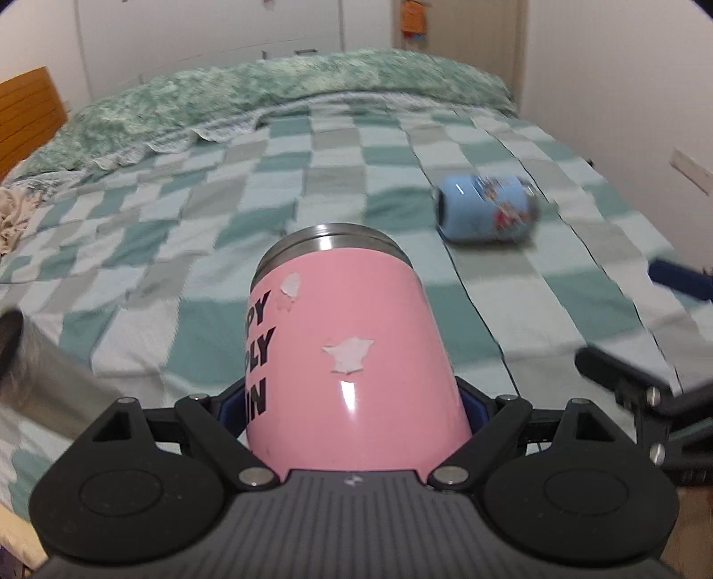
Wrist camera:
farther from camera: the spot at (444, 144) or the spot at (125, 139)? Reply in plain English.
The spot at (125, 139).

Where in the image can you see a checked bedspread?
(267, 187)

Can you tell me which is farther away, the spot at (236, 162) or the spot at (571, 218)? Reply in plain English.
The spot at (236, 162) is the farther one.

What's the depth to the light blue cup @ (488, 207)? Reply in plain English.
Maybe 34.1 centimeters.

